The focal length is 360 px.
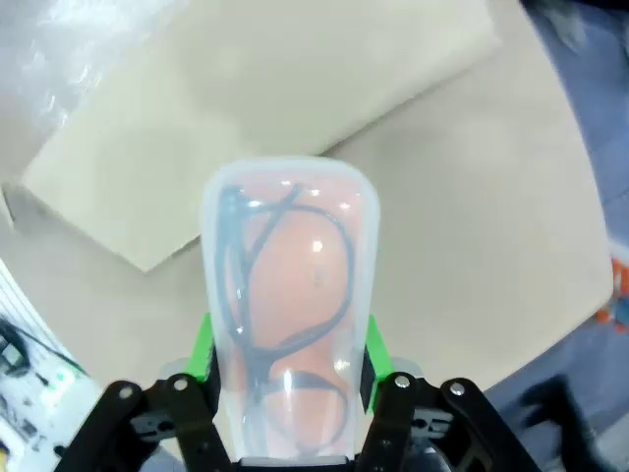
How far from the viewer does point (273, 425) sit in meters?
0.131

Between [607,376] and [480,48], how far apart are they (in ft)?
7.965

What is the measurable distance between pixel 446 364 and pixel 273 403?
0.277m

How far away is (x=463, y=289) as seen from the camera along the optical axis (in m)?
0.316

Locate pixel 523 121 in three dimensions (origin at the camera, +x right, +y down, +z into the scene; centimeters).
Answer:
(18.4, -10.7, 26.3)

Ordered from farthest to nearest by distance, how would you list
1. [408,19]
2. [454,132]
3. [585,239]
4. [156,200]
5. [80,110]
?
[585,239] → [454,132] → [156,200] → [408,19] → [80,110]

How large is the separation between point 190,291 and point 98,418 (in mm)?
243

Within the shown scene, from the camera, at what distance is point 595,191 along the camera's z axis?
28.4 centimetres

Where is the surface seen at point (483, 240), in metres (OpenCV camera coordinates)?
(0.153, -0.002, 0.300)

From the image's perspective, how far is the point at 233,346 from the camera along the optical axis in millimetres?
123

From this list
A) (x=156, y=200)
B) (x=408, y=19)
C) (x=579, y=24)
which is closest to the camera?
(x=408, y=19)

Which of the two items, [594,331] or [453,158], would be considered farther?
[594,331]

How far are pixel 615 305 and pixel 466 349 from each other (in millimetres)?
1453

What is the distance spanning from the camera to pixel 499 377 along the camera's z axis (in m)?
0.357

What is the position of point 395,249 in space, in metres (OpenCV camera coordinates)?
(0.069, 0.005, 0.302)

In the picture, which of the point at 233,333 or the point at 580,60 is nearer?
the point at 233,333

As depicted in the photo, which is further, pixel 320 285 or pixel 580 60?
pixel 580 60

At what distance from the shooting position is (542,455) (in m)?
1.816

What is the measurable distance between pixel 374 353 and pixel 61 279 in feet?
1.145

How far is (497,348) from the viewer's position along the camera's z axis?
34.3 cm

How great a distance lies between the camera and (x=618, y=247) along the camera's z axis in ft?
4.125

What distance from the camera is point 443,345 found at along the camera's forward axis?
33.8 cm

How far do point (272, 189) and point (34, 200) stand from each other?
32.3 centimetres
